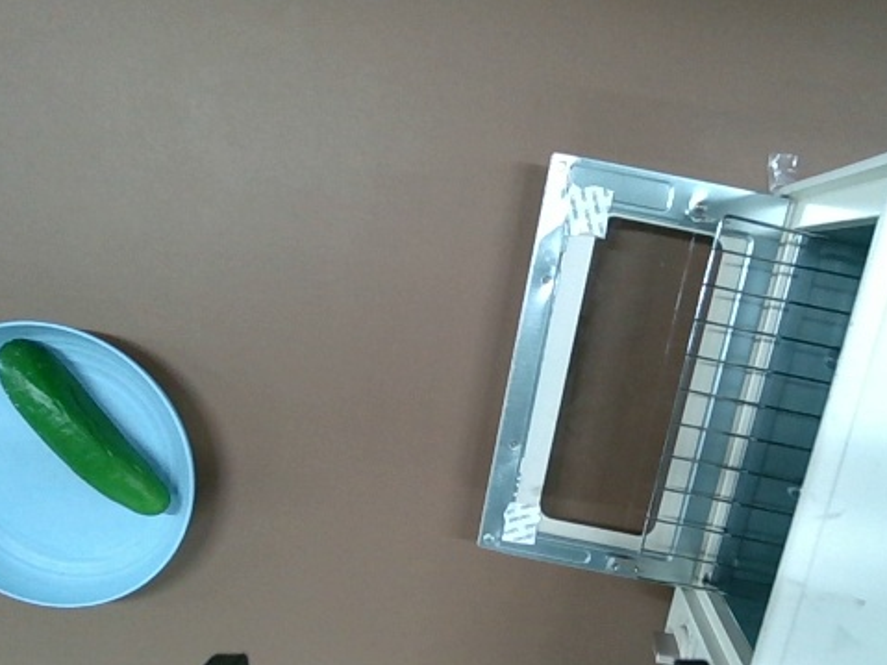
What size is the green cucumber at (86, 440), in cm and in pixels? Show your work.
Physical size ≈ 15.9 cm
Edges: (3, 344), (149, 514)
Size in the image = sqrt((149 - 3)^2 + (514 - 344)^2) = 224 px
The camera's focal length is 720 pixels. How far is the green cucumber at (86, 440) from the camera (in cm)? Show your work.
Distance = focal length * physical size / size in the image = 720 * 15.9 / 224 = 51.1 cm
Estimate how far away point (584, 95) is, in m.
0.502
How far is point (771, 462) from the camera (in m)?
0.516
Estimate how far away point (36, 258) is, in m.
0.524
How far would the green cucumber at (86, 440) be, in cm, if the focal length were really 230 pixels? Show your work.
Distance = focal length * physical size / size in the image = 230 * 15.9 / 224 = 16.3 cm
